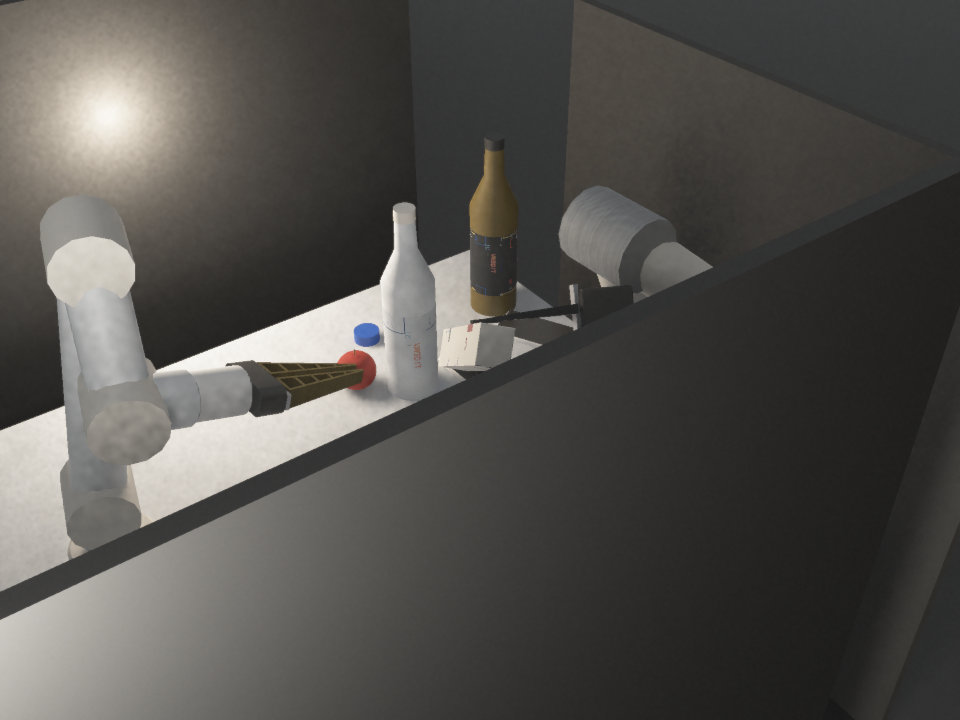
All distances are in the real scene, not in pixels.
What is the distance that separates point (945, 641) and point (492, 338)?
1.335m

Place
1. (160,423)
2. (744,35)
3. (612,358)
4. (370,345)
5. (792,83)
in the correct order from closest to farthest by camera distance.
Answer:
(612,358), (160,423), (792,83), (370,345), (744,35)

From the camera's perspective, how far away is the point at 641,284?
127.8cm

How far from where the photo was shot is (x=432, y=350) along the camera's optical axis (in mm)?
1531

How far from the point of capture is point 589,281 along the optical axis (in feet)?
6.658

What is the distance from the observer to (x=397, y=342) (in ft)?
4.937

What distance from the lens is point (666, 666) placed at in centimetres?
114.1

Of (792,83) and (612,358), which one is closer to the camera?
(612,358)

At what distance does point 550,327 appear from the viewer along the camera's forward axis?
169.7 cm

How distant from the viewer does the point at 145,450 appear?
3.572 feet

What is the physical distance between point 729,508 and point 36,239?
1130mm

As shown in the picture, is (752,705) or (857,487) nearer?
(857,487)

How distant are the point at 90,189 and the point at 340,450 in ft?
3.669

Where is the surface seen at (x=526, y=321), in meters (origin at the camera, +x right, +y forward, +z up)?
(0.075, 1.710, 0.062)

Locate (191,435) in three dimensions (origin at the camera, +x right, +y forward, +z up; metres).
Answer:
(-0.409, 1.505, -0.107)

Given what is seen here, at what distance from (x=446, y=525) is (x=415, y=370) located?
0.768 meters

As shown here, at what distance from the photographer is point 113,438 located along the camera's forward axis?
106.5 cm

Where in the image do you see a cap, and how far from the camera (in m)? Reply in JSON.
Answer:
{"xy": [366, 334], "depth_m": 1.666}

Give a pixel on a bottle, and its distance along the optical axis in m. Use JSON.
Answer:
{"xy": [493, 236], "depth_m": 1.643}
